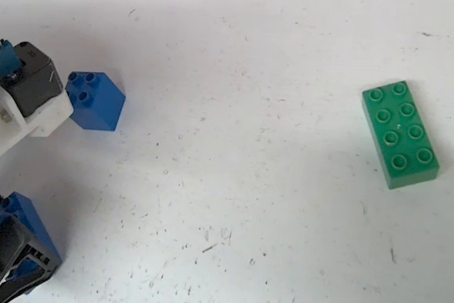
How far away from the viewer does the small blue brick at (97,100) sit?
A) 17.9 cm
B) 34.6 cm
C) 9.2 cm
B)
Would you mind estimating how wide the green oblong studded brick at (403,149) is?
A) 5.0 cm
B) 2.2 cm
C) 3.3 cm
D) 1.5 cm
C)
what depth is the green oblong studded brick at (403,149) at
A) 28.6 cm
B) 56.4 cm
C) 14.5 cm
A)
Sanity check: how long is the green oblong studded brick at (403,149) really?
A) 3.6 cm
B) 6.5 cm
B)
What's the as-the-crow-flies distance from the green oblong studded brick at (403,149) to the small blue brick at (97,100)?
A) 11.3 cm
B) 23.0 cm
B)
